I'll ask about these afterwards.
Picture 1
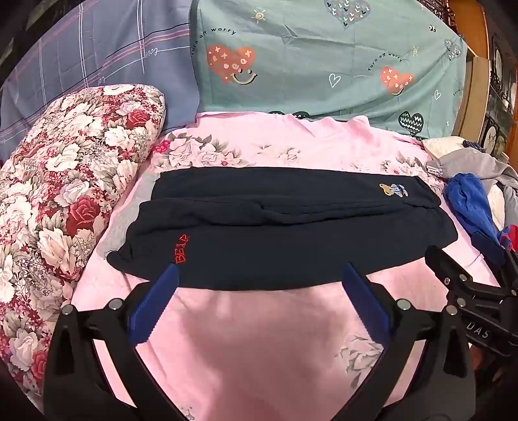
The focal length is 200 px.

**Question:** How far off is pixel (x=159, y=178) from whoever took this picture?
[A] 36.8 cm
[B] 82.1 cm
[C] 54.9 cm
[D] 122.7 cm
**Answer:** A

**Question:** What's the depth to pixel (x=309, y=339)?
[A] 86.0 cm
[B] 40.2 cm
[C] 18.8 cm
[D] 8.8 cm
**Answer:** C

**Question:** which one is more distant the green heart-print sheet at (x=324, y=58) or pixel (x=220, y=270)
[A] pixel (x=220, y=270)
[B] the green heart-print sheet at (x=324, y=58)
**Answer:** B

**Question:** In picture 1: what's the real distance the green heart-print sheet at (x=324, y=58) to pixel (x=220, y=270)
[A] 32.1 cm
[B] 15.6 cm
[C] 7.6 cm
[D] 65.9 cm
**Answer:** D

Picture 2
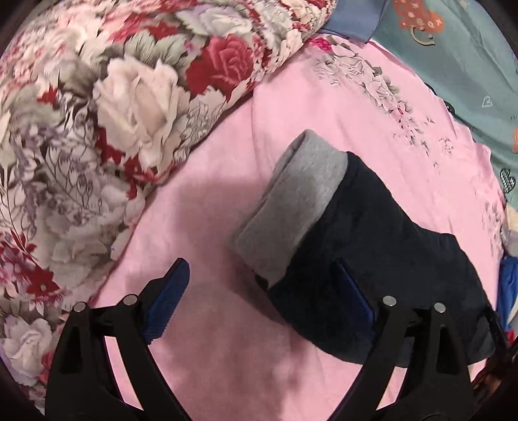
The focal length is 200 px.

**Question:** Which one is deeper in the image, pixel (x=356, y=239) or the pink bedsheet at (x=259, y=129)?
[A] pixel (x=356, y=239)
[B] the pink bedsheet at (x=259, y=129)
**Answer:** B

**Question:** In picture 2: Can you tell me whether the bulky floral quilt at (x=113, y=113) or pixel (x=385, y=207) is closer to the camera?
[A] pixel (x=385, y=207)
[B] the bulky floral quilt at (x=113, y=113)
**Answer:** B

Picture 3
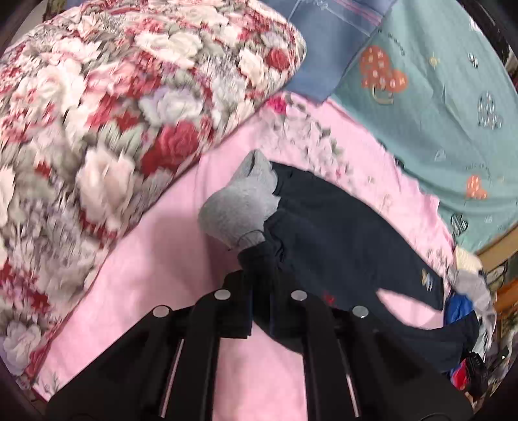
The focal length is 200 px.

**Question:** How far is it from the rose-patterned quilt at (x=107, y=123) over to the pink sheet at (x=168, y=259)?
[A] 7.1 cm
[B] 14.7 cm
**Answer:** B

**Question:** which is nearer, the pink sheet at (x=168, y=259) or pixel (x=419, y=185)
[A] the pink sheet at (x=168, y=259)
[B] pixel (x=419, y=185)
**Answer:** A

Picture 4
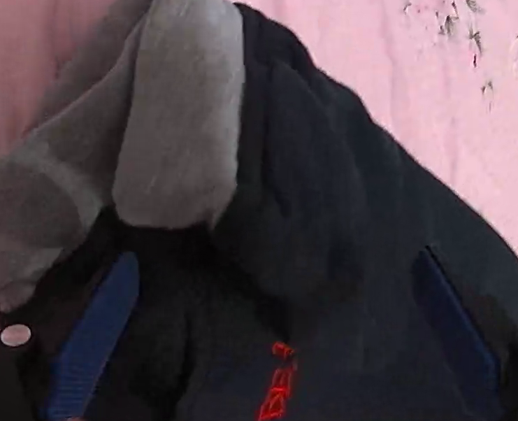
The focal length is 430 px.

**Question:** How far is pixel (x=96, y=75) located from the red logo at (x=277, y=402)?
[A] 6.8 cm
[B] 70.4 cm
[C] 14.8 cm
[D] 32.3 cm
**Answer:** C

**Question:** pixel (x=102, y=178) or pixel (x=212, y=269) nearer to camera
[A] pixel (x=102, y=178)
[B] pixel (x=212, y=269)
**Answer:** A

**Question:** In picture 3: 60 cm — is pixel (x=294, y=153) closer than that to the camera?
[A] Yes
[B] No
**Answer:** A

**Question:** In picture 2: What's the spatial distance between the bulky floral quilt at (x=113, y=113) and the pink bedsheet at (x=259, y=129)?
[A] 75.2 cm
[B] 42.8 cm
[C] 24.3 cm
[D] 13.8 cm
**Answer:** D

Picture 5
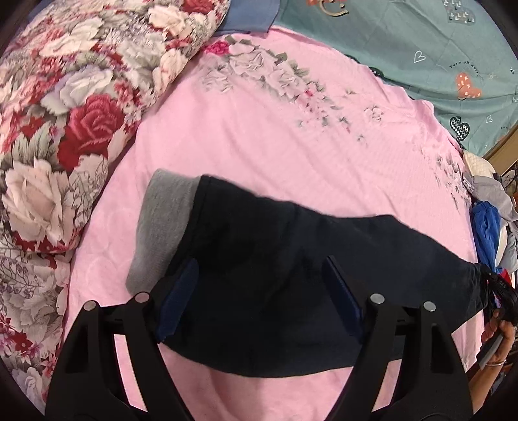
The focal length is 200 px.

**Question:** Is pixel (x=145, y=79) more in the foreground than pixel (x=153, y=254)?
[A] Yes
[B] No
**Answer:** B

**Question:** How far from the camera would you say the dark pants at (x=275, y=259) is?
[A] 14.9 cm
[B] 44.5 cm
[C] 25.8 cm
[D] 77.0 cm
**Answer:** A

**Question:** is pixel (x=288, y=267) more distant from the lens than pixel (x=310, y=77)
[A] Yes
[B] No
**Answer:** B

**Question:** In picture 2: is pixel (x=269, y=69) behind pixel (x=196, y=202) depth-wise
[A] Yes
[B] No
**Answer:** A

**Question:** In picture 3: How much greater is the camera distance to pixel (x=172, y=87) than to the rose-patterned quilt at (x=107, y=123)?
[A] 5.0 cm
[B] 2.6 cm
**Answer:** A

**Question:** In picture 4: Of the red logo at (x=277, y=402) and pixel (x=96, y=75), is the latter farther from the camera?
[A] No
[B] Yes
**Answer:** A

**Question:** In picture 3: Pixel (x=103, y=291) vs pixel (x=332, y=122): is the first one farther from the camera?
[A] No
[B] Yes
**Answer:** A

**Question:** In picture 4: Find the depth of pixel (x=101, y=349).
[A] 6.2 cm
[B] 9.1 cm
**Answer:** B

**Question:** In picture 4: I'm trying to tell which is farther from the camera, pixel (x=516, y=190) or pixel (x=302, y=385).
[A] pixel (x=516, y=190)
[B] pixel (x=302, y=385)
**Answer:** A

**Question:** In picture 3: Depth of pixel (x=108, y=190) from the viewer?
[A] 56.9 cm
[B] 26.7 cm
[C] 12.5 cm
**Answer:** C

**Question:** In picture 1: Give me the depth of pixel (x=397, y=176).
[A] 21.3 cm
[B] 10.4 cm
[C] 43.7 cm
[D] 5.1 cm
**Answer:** C

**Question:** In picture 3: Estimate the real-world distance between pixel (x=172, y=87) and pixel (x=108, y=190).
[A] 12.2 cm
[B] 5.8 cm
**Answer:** A

